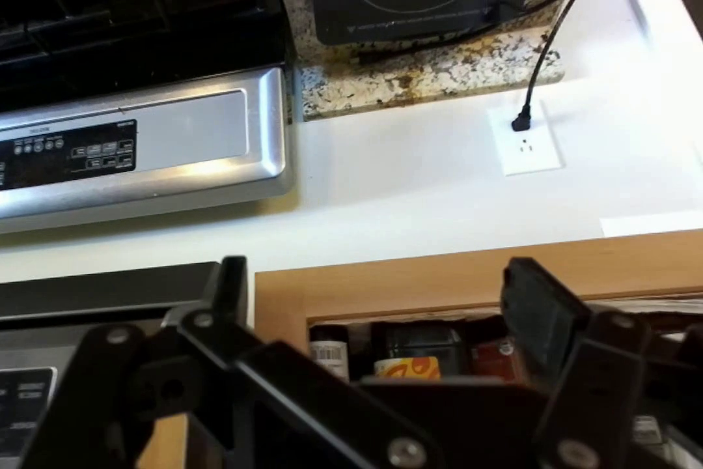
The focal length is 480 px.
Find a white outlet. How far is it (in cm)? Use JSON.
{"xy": [528, 154], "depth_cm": 71.4}
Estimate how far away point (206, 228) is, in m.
0.78
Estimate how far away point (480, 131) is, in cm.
74.5
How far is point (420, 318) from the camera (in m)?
0.36
